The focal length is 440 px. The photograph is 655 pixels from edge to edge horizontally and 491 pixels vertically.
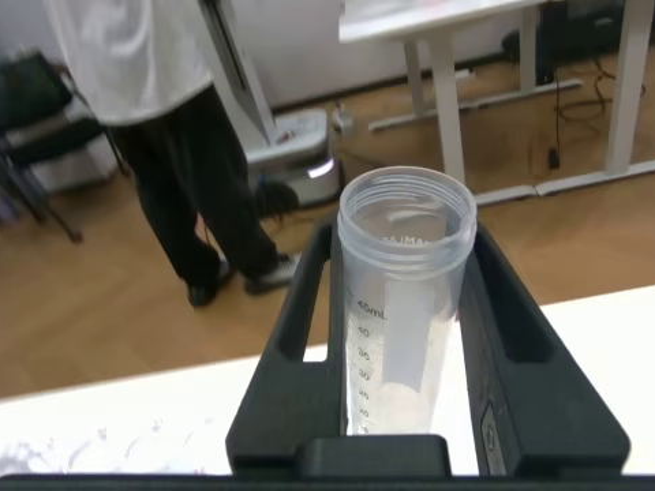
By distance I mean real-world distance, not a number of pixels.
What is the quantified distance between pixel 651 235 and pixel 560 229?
0.878 ft

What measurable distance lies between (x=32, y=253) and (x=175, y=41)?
5.916 feet

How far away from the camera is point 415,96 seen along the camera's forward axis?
236.2 centimetres

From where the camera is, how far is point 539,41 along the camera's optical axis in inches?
93.39

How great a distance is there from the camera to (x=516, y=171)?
1787 mm

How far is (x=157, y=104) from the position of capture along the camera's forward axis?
110.2 cm

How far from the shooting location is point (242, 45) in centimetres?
178.8

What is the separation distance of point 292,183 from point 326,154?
200 millimetres

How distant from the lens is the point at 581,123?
6.410 ft

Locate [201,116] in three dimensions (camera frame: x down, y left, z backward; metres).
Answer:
(-0.335, 0.325, -1.170)

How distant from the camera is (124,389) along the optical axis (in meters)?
0.399

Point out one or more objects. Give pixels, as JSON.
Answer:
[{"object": "emptied test tube", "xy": [401, 314]}]

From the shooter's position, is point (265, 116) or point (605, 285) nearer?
point (605, 285)

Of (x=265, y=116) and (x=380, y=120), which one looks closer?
(x=265, y=116)

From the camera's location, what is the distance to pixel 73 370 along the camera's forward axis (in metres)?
1.551

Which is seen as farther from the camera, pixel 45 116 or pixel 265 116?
pixel 45 116

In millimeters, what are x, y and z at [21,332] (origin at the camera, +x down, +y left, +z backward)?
(341, 1201, -1818)

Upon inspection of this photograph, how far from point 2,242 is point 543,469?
310.1cm
